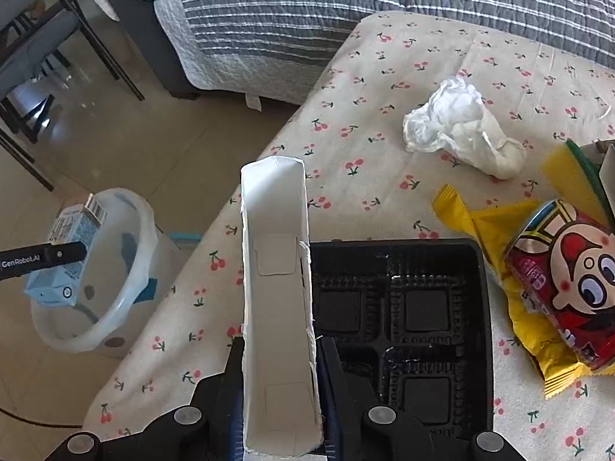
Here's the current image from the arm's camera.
> Determine the physical width of the white carton seen at (280, 376).
20 millimetres
> ok so the white carton seen at (280, 376) and the black plastic tray seen at (402, 309), which one is further away from the camera in this shot
the black plastic tray
